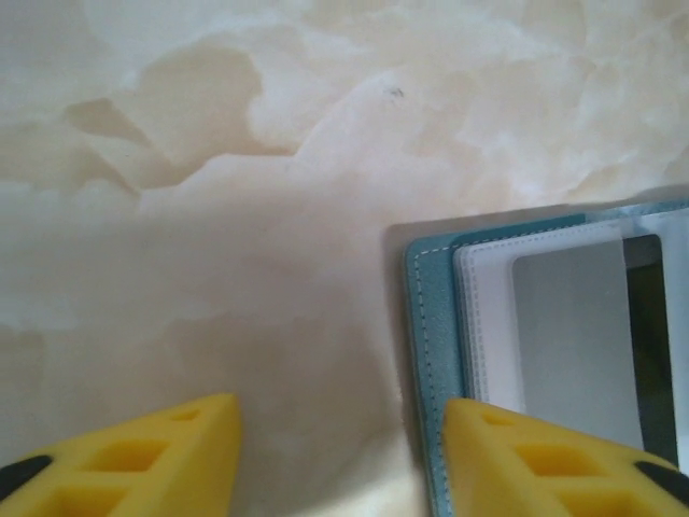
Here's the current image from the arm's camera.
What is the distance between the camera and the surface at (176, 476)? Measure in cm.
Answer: 6.0 cm.
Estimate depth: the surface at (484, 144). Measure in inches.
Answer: 4.4 in.
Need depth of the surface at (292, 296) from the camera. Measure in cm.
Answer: 9.8 cm.
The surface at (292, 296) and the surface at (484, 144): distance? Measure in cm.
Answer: 6.5 cm.
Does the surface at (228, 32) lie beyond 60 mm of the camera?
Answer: Yep.
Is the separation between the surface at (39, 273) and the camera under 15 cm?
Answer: Yep.
